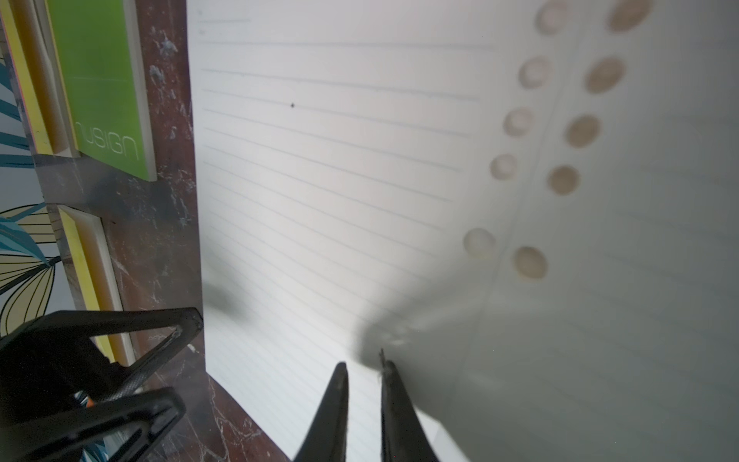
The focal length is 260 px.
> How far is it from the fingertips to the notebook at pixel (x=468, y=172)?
roughly 75 mm
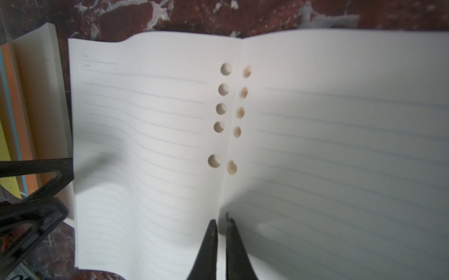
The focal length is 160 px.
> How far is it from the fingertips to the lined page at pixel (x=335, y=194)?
roughly 63 mm
